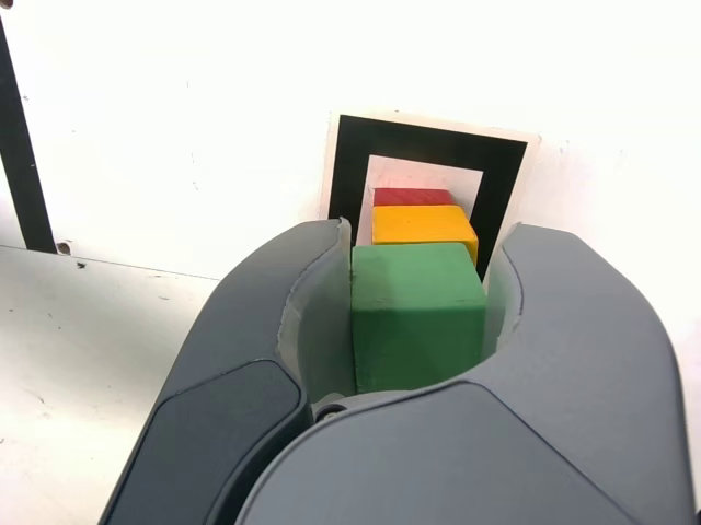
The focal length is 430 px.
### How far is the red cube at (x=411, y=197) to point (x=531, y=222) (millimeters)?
70 millimeters

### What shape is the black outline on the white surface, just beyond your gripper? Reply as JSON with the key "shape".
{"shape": "square"}

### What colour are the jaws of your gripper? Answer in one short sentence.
The jaws of your gripper are grey.

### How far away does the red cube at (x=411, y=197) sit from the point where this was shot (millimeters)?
228 millimeters

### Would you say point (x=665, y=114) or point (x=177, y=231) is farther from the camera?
point (x=177, y=231)

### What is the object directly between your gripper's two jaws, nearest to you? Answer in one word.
Block

